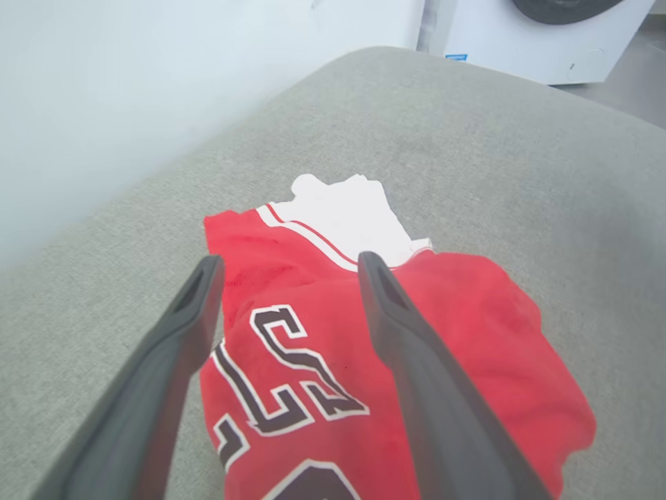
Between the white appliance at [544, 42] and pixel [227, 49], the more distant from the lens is the white appliance at [544, 42].
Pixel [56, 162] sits 41.5 cm from the camera.
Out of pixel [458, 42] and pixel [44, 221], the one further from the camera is pixel [458, 42].
